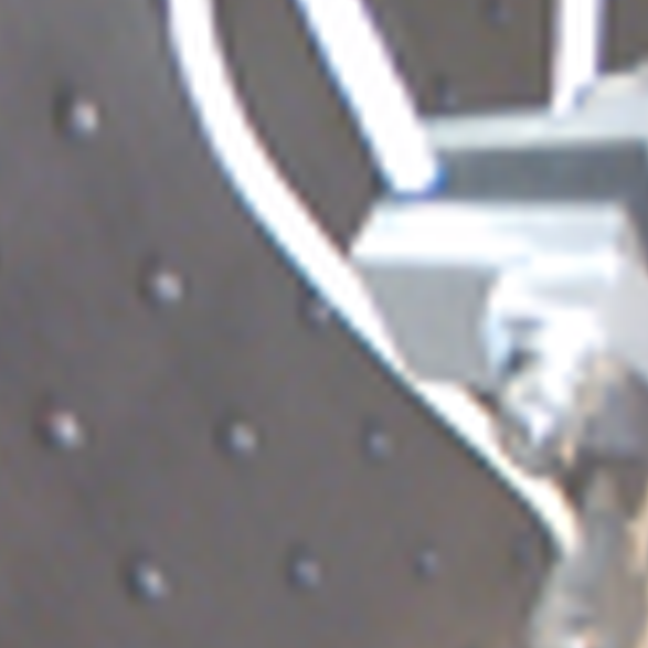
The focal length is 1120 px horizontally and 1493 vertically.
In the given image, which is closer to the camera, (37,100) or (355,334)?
(37,100)

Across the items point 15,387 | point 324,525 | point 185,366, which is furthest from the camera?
point 324,525

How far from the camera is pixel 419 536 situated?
0.218m

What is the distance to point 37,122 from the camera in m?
0.155

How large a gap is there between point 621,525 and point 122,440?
0.461 feet

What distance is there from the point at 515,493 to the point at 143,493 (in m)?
0.101

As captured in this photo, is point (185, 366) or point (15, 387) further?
point (185, 366)

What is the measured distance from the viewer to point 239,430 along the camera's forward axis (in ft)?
0.608

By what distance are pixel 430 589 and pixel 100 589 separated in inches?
3.10

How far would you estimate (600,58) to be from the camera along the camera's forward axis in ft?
0.875

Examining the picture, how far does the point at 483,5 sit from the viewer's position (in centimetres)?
23.5

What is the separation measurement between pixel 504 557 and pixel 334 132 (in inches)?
3.31

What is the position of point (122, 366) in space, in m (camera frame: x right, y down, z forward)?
(-0.030, 0.005, 0.166)

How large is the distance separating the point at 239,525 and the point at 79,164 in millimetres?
53

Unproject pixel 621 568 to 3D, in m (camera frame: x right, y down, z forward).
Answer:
(0.071, 0.043, 0.258)

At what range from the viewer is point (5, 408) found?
0.498ft

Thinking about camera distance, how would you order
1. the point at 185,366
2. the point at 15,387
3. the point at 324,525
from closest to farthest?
the point at 15,387
the point at 185,366
the point at 324,525

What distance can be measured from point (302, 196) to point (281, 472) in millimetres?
36

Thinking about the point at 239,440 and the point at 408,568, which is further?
the point at 408,568

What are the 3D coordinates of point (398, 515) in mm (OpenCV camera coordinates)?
(14, 27, 213)

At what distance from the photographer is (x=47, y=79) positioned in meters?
0.156

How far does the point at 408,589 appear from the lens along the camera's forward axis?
21.5 centimetres

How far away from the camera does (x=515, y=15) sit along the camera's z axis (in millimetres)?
240
